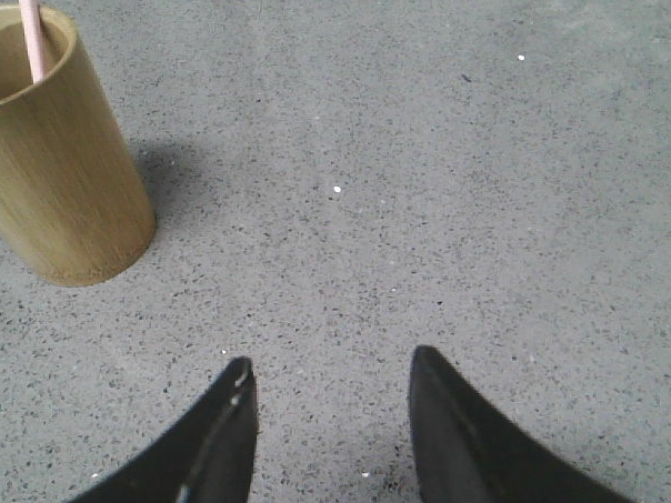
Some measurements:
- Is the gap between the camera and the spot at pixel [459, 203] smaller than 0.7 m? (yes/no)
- Yes.
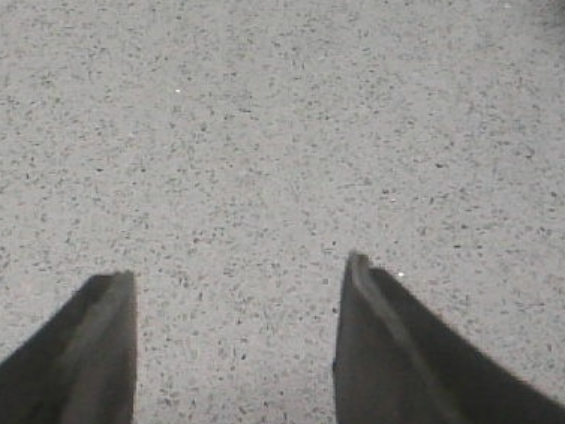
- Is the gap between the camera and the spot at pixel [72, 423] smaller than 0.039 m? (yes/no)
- No.
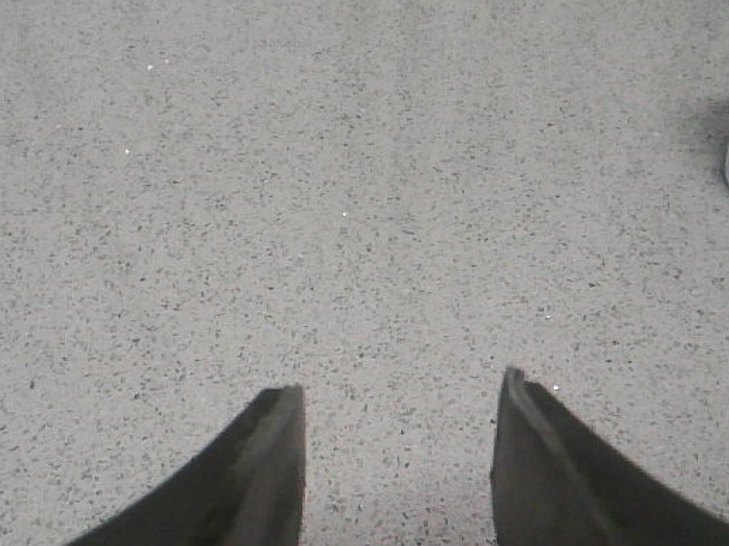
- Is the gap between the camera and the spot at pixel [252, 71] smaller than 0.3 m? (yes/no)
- No.
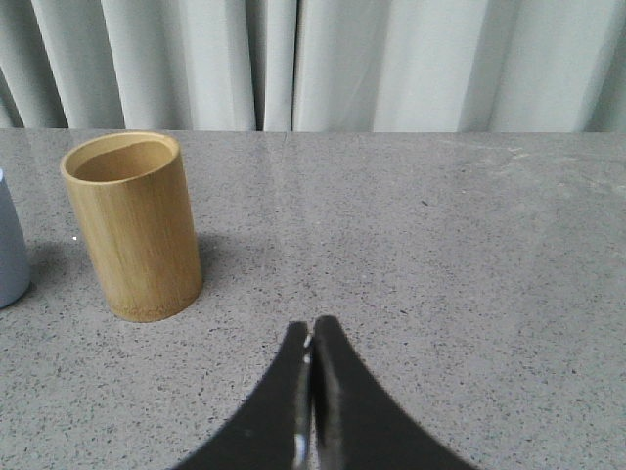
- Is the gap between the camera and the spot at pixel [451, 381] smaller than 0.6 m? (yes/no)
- Yes.
